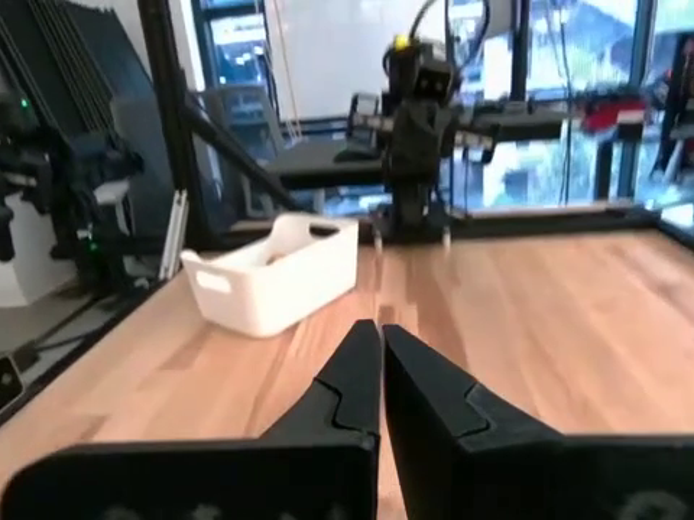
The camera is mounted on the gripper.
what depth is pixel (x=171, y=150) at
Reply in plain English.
Roughly 747 mm.
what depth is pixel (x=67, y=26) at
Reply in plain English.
Roughly 2598 mm.
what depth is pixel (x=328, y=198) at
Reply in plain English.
Roughly 1229 mm.
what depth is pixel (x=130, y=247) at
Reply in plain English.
Roughly 839 mm.
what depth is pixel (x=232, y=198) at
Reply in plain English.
Roughly 908 mm.
